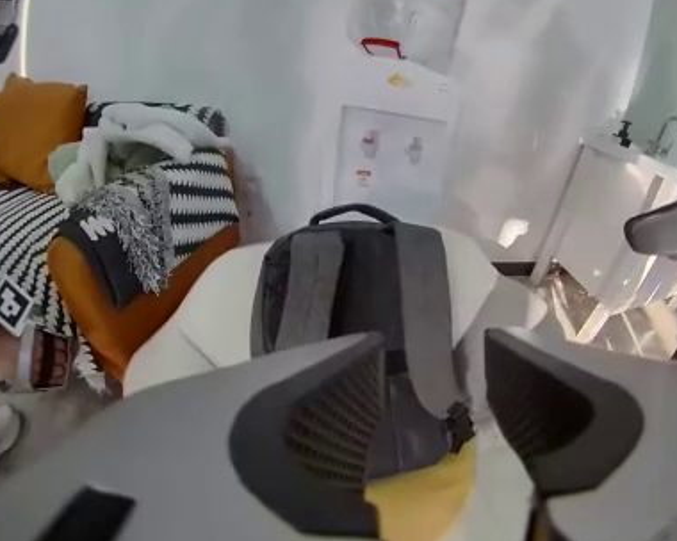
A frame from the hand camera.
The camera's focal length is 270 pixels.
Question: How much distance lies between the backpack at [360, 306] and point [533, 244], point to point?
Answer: 1.134 metres

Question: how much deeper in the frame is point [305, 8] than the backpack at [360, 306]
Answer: 0.211 metres

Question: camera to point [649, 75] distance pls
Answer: 0.456 metres

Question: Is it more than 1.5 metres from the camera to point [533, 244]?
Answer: No

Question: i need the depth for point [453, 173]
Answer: 0.855 metres

